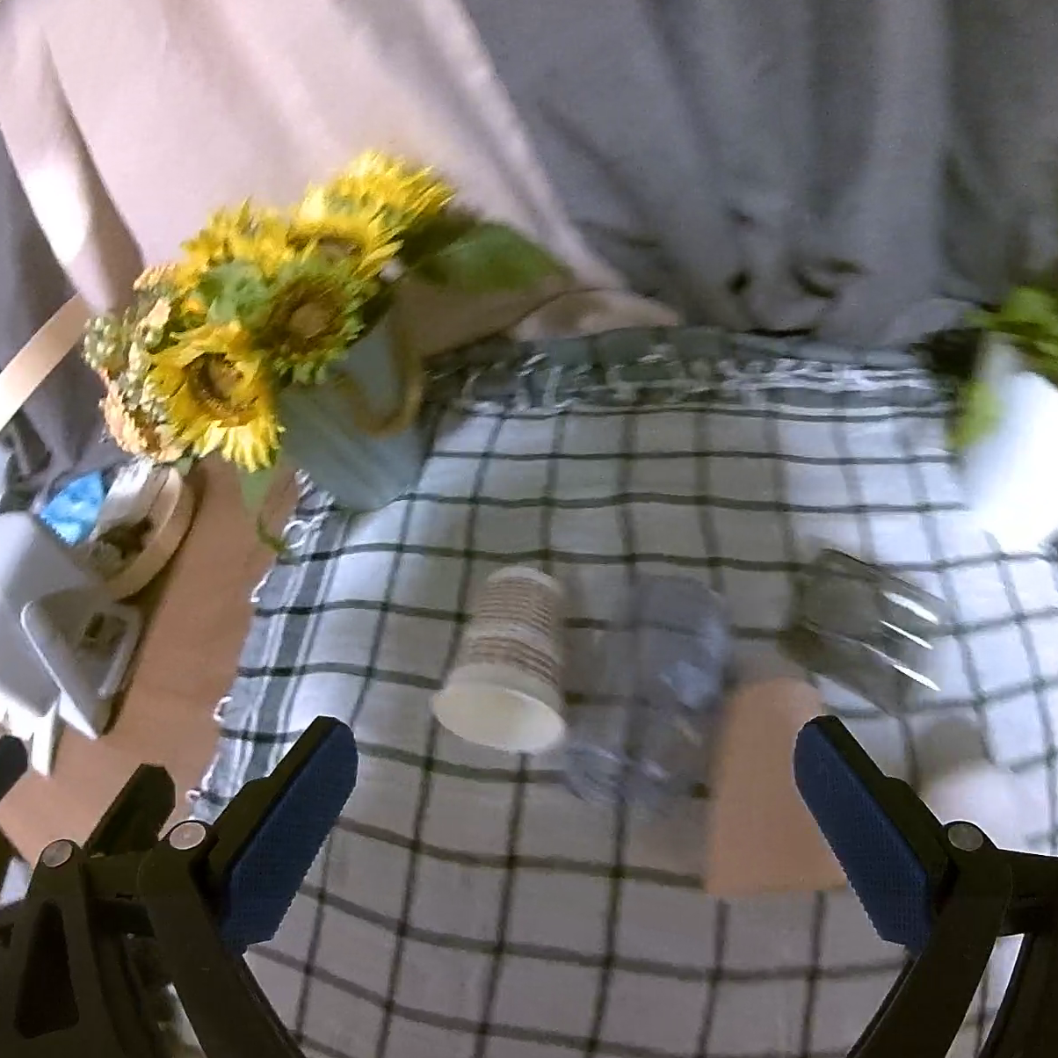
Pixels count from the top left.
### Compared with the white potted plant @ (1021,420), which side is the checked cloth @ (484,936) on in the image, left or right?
Left.

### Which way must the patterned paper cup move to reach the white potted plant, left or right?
Right.

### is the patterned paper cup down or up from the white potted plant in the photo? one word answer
Down.

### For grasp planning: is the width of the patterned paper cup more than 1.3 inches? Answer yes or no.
Yes.

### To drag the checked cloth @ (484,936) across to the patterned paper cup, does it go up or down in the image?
Up.

